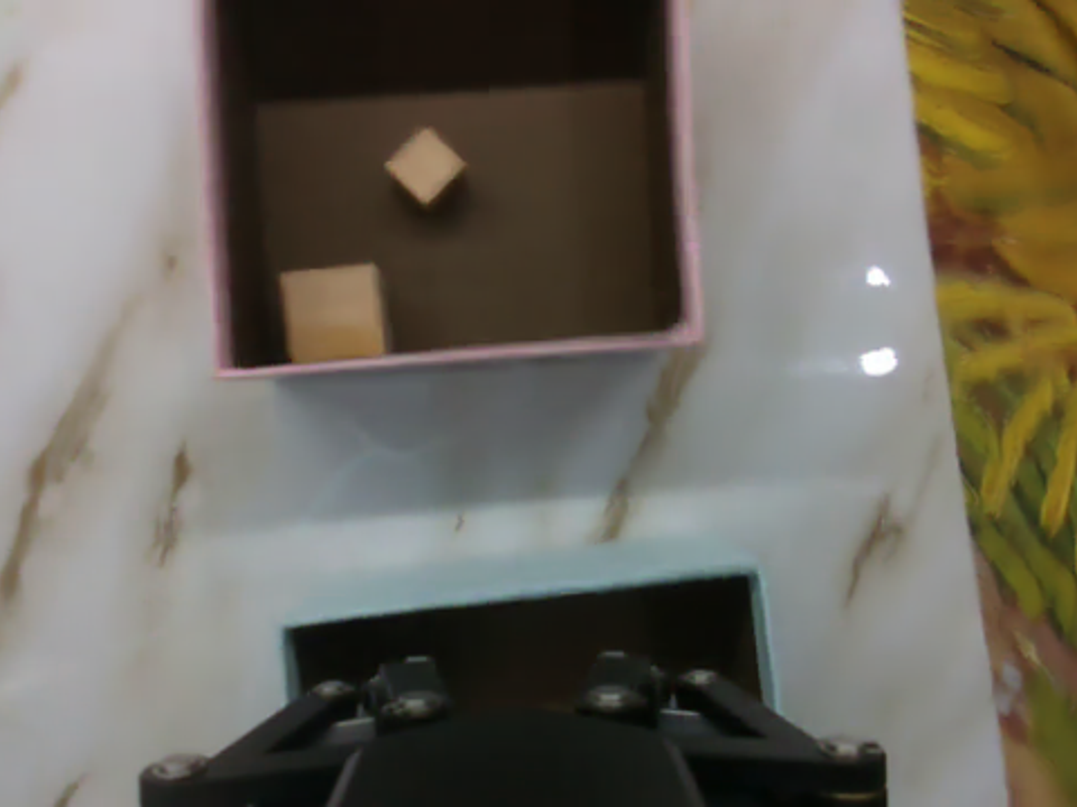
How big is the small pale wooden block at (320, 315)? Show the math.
Actual size: about 3.2 cm
Edge pixels: (286, 319), (382, 309)
Size in pixels = sqrt((382 - 286)^2 + (319 - 309)^2) = 97 px
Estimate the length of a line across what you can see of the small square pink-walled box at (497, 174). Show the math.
Actual size: about 14.5 cm
Edge pixels: (205, 190), (691, 164)
Size in pixels = sqrt((691 - 205)^2 + (190 - 164)^2) = 487 px
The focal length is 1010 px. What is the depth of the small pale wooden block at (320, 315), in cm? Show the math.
Depth = focal length * actual size / size in pixels = 1010 * 3.2 / 97 = 33.3 cm
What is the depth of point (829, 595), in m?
0.371
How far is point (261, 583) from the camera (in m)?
0.365
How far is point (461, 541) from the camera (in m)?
0.367
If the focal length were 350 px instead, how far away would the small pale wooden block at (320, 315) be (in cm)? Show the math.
Depth = focal length * actual size / size in pixels = 350 * 3.2 / 97 = 11.5 cm
